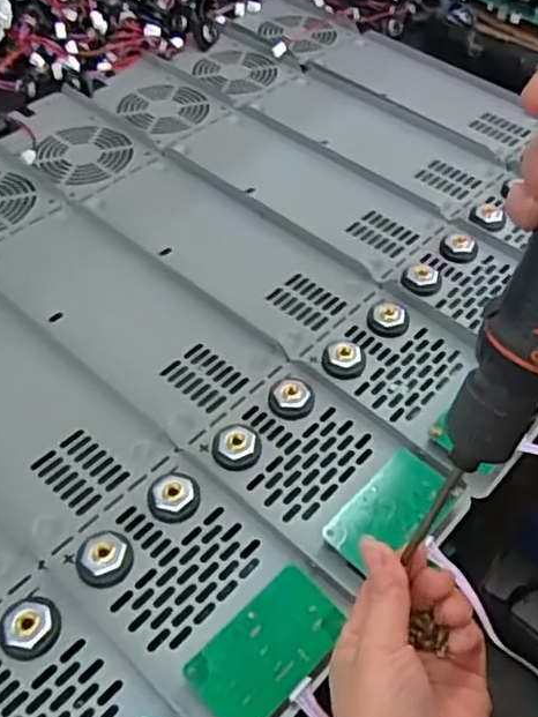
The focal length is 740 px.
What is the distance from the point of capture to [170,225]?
60.8 cm

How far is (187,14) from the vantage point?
2.637ft

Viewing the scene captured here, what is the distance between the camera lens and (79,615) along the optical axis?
0.411m

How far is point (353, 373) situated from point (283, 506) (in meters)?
0.108

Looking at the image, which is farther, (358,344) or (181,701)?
(358,344)

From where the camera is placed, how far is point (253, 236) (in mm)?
600

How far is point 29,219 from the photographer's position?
612 mm

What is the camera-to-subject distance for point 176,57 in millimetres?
777

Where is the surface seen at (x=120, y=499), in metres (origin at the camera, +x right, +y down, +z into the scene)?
(-0.088, 0.083, 0.454)

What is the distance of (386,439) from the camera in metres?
0.475

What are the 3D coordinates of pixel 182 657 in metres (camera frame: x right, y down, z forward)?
(-0.043, 0.153, 0.394)

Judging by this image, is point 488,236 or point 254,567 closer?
point 254,567

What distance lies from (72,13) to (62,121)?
141mm

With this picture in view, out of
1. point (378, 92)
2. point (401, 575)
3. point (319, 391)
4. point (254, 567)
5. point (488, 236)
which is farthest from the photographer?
point (378, 92)

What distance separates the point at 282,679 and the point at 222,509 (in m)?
0.103

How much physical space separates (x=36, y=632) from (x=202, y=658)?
0.087 meters

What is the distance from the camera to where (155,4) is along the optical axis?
802mm

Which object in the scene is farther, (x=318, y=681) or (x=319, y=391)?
(x=319, y=391)

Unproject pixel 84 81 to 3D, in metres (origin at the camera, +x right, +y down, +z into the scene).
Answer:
(-0.183, -0.276, 0.735)

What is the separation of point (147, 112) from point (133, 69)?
0.078m

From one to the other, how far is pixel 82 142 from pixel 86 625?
0.446m

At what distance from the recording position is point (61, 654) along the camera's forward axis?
0.398 metres

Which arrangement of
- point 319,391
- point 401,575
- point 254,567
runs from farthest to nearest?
1. point 319,391
2. point 254,567
3. point 401,575
